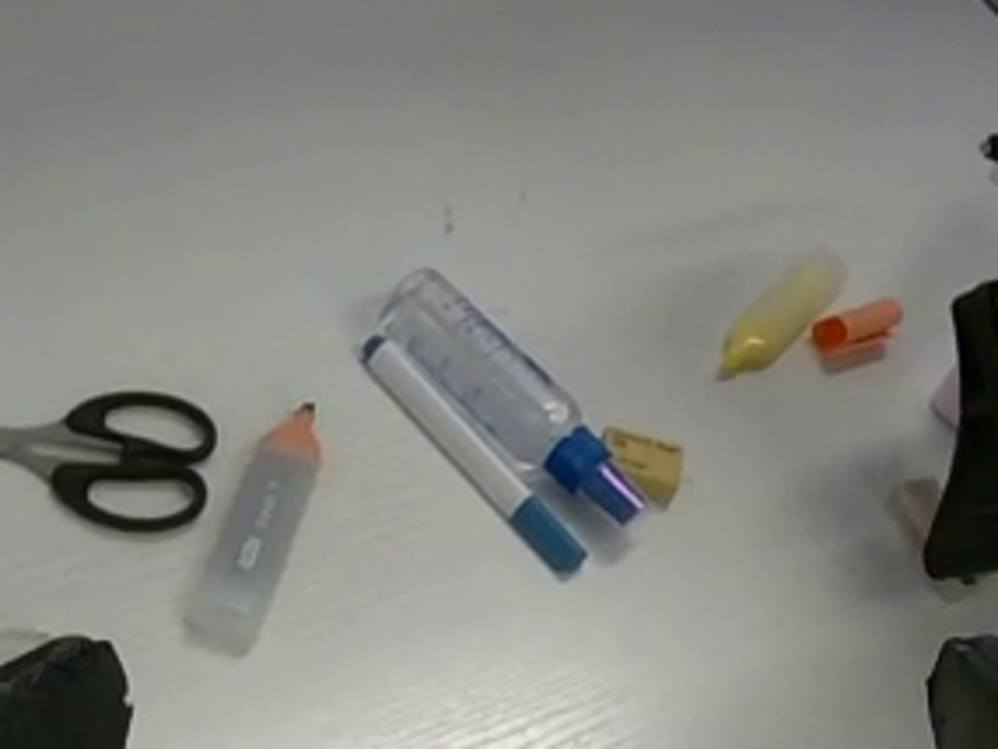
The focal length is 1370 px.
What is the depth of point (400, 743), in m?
0.443
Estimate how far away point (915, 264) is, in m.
0.679
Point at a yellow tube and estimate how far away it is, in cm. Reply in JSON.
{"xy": [782, 316], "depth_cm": 60.7}
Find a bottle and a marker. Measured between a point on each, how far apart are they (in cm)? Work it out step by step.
Bottle: pixel (432, 320), depth ≈ 52.5 cm
Marker: pixel (446, 425), depth ≈ 51.9 cm
Gap across the image ≈ 4.1 cm
Depth gap = 52.5 − 51.9 = 0.6 cm
Total distance = √(gap across the image² + depth gap²) = √(4.1² + 0.6²) = 4.1 cm
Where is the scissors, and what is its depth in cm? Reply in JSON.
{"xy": [82, 456], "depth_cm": 46.7}
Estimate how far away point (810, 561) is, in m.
0.543
